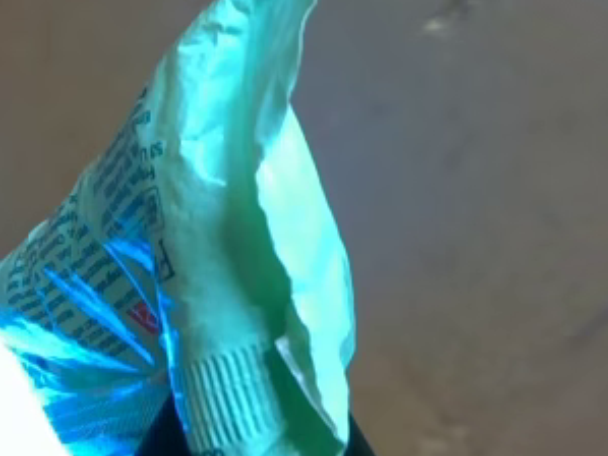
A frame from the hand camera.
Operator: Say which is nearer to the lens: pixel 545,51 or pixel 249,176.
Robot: Pixel 249,176 is the nearer one.
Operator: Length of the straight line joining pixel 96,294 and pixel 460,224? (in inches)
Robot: Straight line: 5.3 inches.
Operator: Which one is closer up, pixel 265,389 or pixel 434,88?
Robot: Pixel 265,389, I think.
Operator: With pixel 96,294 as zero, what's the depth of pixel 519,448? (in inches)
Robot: by 5.2 inches
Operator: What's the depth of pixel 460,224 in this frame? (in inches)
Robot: Estimated at 8.2 inches.
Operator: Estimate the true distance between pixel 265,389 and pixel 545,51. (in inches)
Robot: approx 5.7 inches
